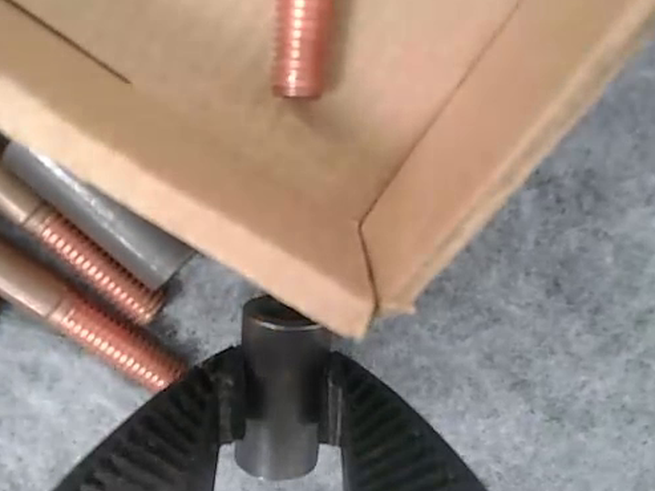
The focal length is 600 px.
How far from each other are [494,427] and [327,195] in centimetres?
6.9

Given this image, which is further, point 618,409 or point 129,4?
point 618,409

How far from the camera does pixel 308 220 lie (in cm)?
10.5

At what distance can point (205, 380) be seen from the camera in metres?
0.11

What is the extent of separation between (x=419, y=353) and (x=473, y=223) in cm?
6.1

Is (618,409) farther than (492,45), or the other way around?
(618,409)

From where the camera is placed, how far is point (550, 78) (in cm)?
8.5

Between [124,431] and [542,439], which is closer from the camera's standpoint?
[124,431]

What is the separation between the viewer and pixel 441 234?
3.27 inches

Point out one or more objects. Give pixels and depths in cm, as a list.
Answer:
- dark sleeve [280, 421]: 12.0 cm

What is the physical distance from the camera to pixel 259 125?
11.8 cm

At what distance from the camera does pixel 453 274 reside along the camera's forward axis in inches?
5.20

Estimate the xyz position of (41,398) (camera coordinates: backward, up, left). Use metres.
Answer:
(-0.133, -0.035, 0.065)

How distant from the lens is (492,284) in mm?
133

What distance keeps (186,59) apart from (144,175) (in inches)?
1.76

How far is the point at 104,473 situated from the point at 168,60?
74 mm

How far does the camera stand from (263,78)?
4.56 inches

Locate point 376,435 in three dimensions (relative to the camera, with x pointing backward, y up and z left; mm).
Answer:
(-103, -33, -8)
